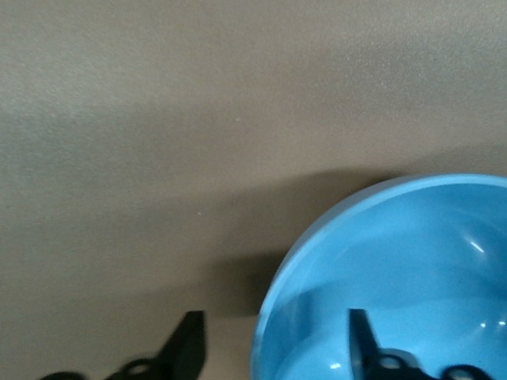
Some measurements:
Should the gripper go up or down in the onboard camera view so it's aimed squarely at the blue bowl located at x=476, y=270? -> Up
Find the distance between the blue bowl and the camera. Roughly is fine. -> 7 inches
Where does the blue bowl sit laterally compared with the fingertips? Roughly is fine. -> Right 4 inches
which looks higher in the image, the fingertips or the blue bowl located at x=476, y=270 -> The blue bowl located at x=476, y=270
